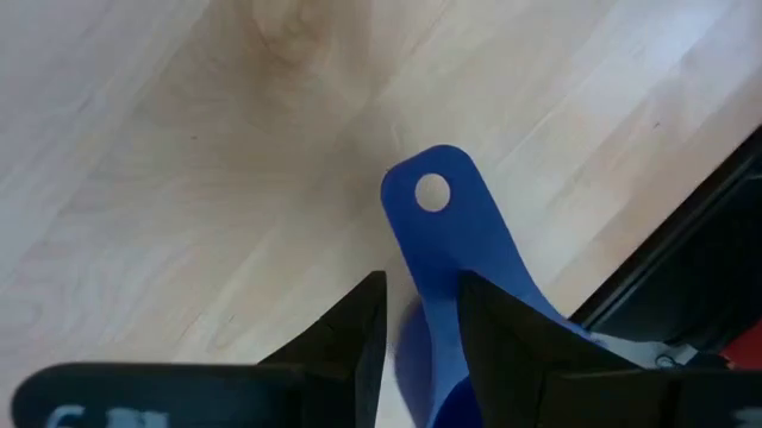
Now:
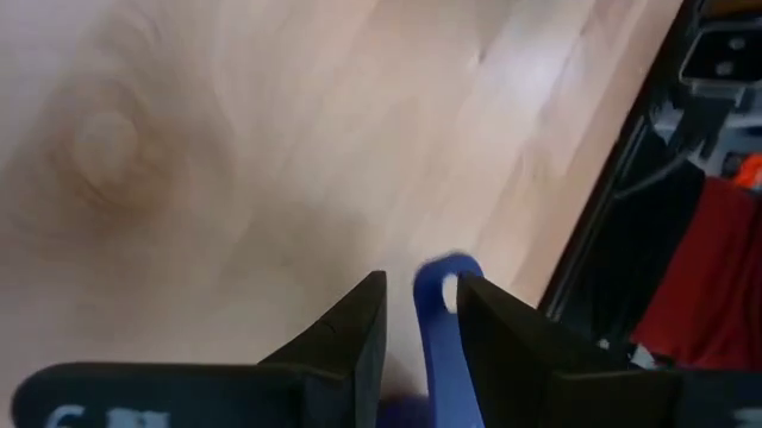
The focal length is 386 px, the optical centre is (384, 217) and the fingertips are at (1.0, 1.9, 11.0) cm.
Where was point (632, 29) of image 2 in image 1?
out of view
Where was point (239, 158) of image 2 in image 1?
[373, 35]
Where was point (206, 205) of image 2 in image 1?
[338, 74]
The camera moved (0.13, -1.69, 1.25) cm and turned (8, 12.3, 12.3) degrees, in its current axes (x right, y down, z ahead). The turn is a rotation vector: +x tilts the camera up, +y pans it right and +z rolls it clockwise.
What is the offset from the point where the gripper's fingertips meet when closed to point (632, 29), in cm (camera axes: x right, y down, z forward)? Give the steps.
Match in image 1: out of view, so can't triangulate
Estimated depth ≈ 24.1 cm
Right of the camera ≈ 15.7 cm
Down from the camera ≈ -12.0 cm
Offset = (right, down, depth) − fingertips = (15.7, -12.0, 24.1) − (1.0, 1.9, 11.0) = (14.7, -13.9, 13.1) cm
Between the fingers? no
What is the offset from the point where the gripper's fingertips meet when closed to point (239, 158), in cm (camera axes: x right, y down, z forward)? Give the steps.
Match in image 1: (373, 35)
Lens distortion: small
Without the rotation = (373, 35) rotated by (-8, -12.3, -12.3) degrees = (259, 106)
Parallax in y = 106 − 158 = -52 px
Pixels from centre = 106 − 217 = -111 px
Depth = (focal length × move down − pixels from centre × move ahead) / parallax = (386 × (-1.69) − (-111) × 1.25) / (-52) = (-652.34 − (-138.75)) / (-52) = -513.59 / (-52) = 9.9 cm
Right of the camera = (x − centre x) × depth / focal length = (239 − 384) × 9.9 / 386 = -3.7 cm
Down from the camera = (y − centre y) × depth / focal length = (158 − 217) × 9.9 / 386 = -1.5 cm
Offset = (right, down, depth) − fingertips = (-3.7, -1.5, 9.9) − (1.0, 1.9, 11.0) = (-4.7, -3.4, -1.1) cm
Between the fingers? no
